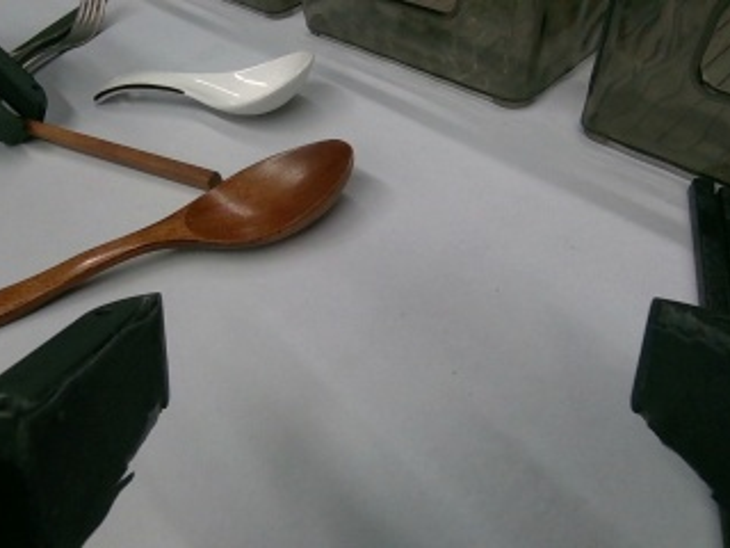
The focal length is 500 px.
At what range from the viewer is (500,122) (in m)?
0.211

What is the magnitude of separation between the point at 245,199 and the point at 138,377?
0.371ft

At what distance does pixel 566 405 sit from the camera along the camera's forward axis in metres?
0.130

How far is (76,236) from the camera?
19.8cm

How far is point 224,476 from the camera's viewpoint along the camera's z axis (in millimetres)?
128

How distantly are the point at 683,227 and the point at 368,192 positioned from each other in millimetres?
108

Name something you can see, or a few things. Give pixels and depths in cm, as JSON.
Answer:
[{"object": "chopstick", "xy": [128, 158], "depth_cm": 22.0}]

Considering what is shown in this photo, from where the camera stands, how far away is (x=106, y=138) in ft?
0.800

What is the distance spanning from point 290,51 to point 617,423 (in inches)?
9.69

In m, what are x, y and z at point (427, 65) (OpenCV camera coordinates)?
(0.029, -0.099, 0.235)

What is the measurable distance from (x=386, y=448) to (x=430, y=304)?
4.7cm

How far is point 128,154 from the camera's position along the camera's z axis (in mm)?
220

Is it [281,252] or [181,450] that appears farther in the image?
[281,252]

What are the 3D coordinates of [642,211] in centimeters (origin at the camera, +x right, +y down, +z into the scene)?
(9.4, -2.1, 17.0)

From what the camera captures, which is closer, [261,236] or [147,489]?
[147,489]

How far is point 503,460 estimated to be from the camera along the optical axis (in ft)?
0.405

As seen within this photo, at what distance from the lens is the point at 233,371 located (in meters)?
0.149

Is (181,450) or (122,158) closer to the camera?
(181,450)
